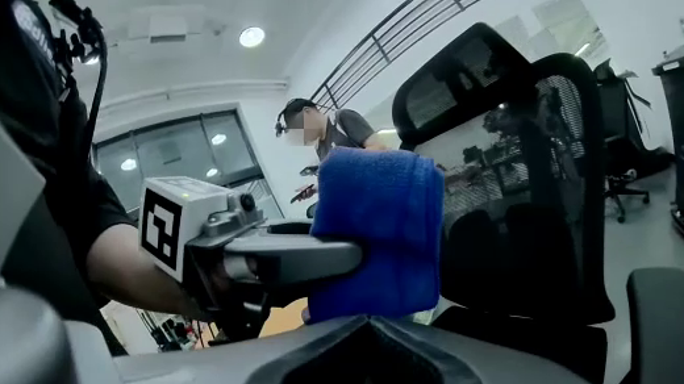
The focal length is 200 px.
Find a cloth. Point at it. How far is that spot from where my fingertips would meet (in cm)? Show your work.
Where the fingertips would meet: at (358, 310), depth: about 10.7 cm
Cloth: at (374, 236), depth: about 13.0 cm
Forward = object depth - fingertip depth = 13.0 - 10.7 = 2.3 cm
Right of the fingertips: about 0.9 cm
Down from the fingertips: about -4.0 cm
Straight-line distance = sqrt(forward^2 + right^2 + down^2) = sqrt(2.3^2 + 0.9^2 + (-4.0)^2) = 4.7 cm
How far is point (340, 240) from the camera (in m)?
0.136
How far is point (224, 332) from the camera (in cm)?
13.9
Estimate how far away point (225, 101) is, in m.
3.661
